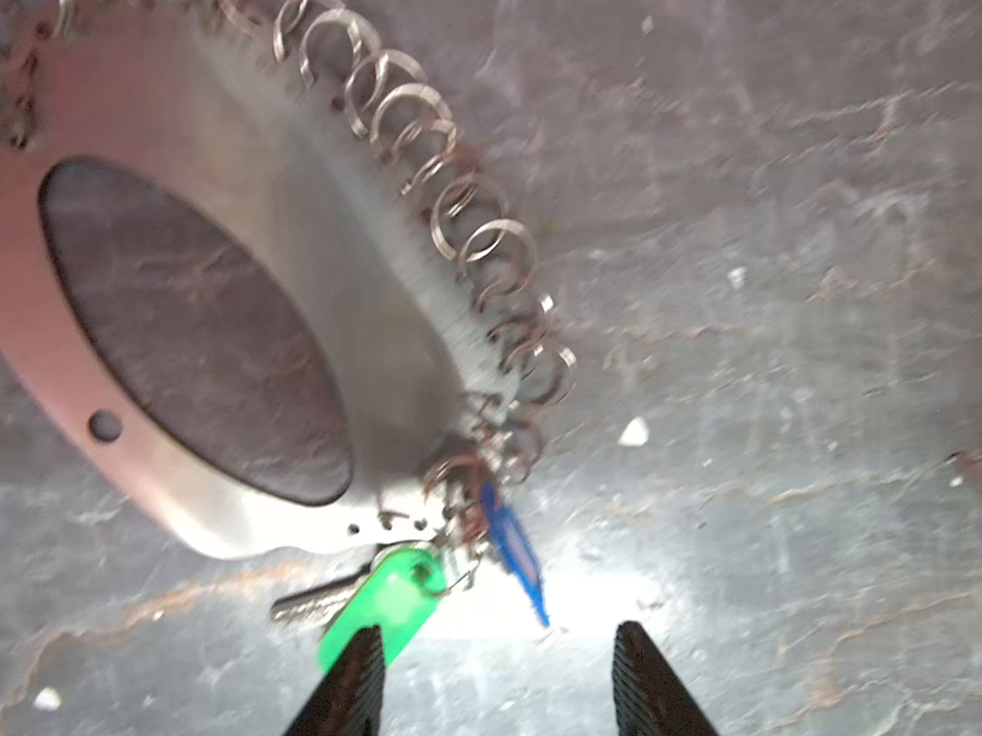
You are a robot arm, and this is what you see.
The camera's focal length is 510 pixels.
The range from the camera to the blue tag at (x=511, y=544) is 16.3 centimetres.
Depth-wise, along the approach, the green tag at (x=396, y=600) lies in front of the fingers by 4.9 centimetres.
Measured against the claw, the green tag at (x=396, y=600) lies left.
